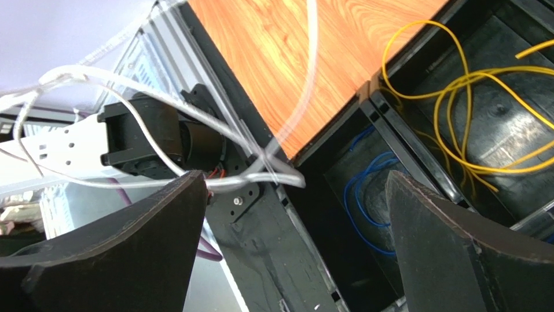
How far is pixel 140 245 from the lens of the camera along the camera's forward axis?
0.09m

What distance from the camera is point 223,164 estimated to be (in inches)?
19.19

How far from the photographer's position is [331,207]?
1.208 ft

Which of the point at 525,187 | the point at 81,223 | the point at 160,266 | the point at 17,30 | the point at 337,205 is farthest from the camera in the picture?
the point at 81,223

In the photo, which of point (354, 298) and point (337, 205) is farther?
point (337, 205)

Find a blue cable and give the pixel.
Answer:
(365, 185)

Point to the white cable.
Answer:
[312,24]

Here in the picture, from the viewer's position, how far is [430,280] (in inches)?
3.88

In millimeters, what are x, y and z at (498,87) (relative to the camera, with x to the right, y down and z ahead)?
(182, -56, 292)

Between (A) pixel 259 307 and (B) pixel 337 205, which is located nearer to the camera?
(B) pixel 337 205

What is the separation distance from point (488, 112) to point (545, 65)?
52mm

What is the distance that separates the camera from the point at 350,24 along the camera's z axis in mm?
392

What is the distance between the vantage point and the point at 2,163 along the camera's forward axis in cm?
39.3

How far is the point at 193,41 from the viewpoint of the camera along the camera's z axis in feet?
1.92

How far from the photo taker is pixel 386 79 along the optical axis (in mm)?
308

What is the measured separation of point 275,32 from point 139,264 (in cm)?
41.3

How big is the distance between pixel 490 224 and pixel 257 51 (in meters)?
0.43

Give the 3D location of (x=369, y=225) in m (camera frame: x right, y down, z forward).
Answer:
(0.090, 0.068, 0.363)

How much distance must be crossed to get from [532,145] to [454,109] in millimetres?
66

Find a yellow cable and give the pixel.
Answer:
(495, 103)
